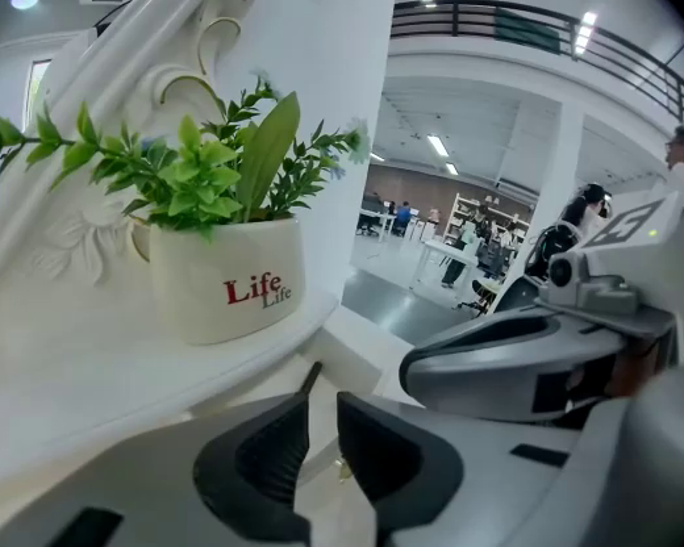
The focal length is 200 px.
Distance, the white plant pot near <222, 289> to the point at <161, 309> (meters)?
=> approximately 0.06 m
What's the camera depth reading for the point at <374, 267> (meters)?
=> approximately 3.24 m
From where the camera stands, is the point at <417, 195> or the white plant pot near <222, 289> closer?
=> the white plant pot near <222, 289>
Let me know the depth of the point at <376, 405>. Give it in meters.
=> approximately 0.08 m
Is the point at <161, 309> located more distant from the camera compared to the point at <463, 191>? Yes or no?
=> no
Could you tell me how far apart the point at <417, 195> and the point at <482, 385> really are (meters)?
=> approximately 5.66 m
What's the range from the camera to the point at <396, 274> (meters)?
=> approximately 3.19 m
